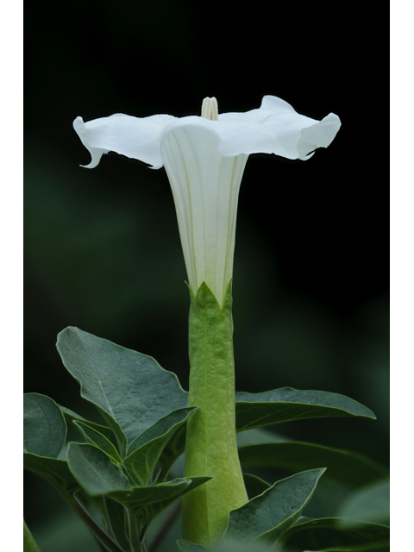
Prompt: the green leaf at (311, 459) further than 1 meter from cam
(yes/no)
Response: no

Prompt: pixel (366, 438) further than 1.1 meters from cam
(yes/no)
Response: no

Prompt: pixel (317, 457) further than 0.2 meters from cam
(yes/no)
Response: yes

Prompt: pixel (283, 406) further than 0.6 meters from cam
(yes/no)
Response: no

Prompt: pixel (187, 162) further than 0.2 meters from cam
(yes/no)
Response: yes

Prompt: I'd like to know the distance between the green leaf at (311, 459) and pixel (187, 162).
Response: 0.150 meters

